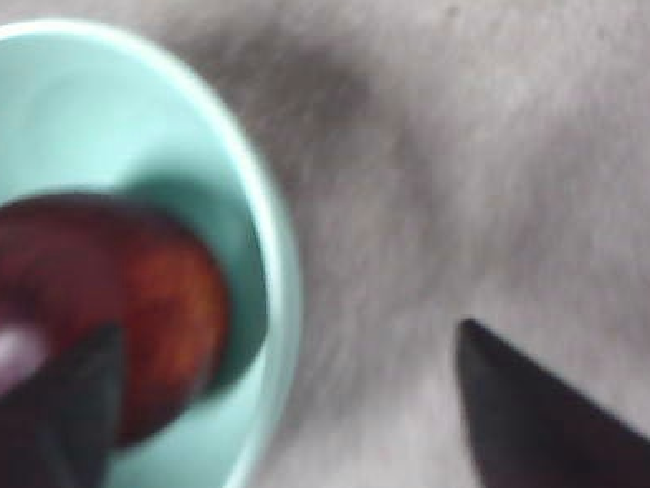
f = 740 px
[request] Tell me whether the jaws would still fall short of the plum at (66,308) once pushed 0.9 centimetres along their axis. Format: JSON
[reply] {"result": true}
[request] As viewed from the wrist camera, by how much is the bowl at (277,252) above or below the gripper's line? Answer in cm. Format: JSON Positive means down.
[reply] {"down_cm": -0.7}
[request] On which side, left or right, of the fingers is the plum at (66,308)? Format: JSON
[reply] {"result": "left"}
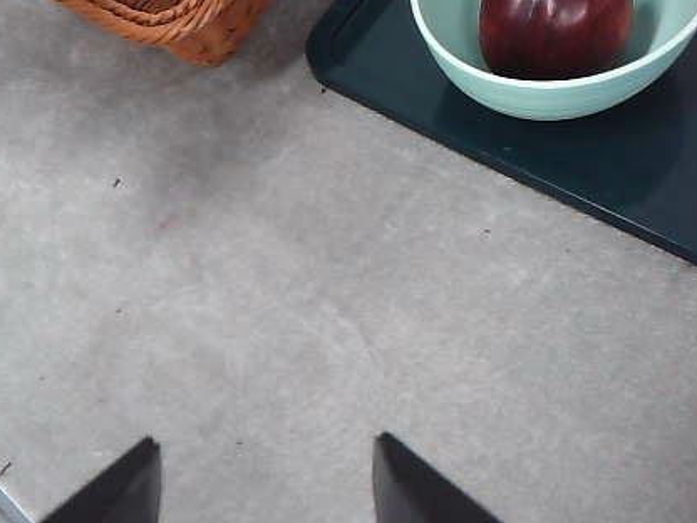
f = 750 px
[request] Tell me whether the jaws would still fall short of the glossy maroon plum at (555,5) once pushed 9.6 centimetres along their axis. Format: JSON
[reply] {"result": true}
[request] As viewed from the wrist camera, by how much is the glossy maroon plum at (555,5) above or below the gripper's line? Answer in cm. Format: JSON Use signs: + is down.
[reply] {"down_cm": -6.4}
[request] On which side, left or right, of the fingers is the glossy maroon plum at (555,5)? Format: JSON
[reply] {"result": "right"}
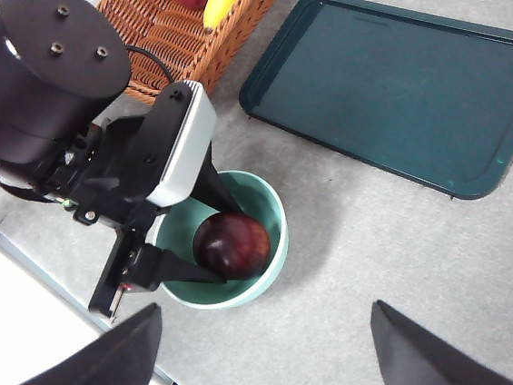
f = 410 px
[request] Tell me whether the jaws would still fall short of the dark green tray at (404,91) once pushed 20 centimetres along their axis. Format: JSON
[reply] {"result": true}
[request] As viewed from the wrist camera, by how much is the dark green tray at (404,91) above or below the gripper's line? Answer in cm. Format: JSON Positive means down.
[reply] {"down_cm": -4.3}
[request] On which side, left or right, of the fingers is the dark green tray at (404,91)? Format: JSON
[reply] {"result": "right"}
